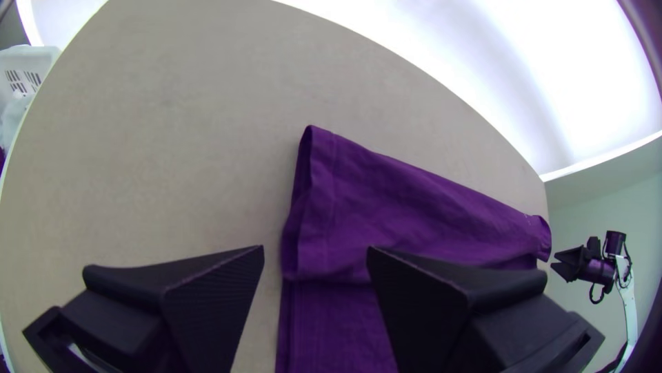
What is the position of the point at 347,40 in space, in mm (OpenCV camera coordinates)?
(43, -192, 259)

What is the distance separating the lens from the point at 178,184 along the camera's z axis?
0.496ft

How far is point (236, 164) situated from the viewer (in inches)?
6.78

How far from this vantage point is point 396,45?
34.1cm

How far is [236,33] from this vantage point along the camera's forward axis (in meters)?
0.20

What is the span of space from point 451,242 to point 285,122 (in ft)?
0.69

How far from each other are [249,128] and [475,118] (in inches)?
15.86

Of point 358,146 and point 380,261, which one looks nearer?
point 380,261

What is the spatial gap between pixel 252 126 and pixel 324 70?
10.7 cm

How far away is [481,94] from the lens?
414 millimetres

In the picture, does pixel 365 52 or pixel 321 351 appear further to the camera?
pixel 365 52

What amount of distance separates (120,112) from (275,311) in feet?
0.66

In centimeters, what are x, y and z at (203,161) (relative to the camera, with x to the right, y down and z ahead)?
(-8.2, -2.2, 16.2)

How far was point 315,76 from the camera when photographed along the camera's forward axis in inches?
8.74

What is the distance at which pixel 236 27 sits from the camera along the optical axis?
0.20 metres

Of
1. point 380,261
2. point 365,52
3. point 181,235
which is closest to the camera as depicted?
point 380,261

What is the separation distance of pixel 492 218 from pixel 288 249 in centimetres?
28.3

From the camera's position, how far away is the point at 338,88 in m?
0.23

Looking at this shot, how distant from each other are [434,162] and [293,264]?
0.693 ft

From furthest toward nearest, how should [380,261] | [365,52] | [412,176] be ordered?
[365,52]
[412,176]
[380,261]

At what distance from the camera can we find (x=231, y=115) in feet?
0.59

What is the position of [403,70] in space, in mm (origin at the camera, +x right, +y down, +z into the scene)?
(127, -171, 290)

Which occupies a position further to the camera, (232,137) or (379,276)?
(232,137)
